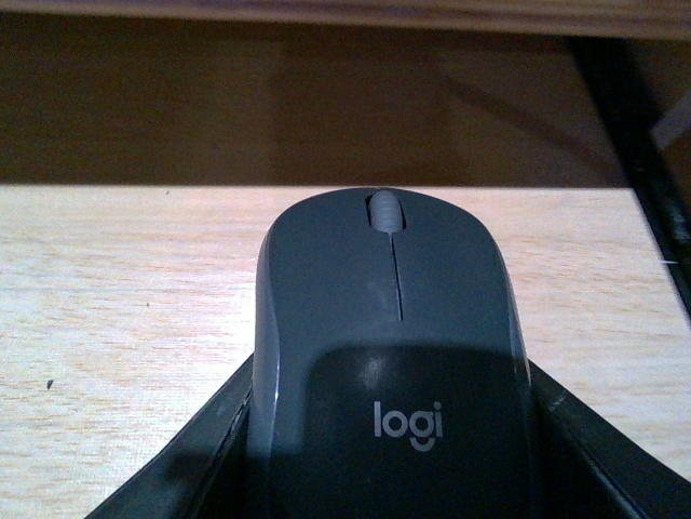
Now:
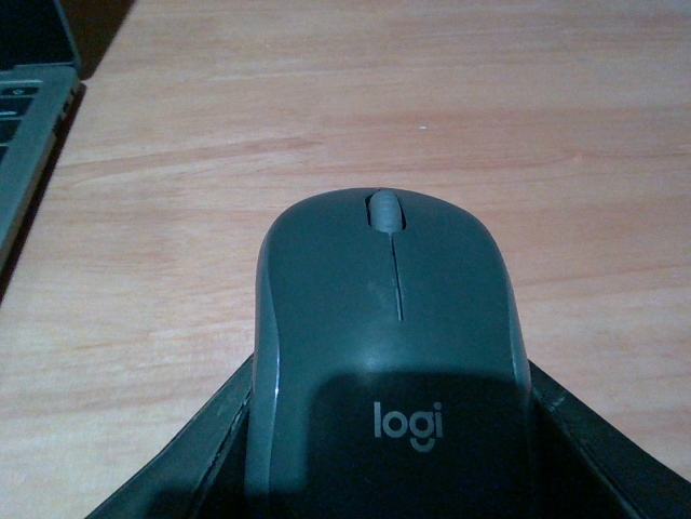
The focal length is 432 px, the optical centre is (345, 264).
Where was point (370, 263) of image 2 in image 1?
moved
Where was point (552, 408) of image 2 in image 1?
on the gripper
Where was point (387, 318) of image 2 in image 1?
moved
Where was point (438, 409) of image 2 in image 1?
on the gripper
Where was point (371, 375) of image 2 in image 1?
moved
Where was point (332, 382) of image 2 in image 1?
moved
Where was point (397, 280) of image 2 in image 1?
moved
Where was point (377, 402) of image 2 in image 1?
moved
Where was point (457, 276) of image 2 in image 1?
moved
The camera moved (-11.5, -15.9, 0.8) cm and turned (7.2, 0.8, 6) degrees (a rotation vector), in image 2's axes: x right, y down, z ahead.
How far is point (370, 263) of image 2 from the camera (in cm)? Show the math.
Same point in image 1: it moved, so can't triangulate
Depth ≈ 8.7 cm
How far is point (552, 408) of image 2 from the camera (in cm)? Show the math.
Same point in image 1: it moves with the camera, so can't triangulate
Depth ≈ 7.8 cm
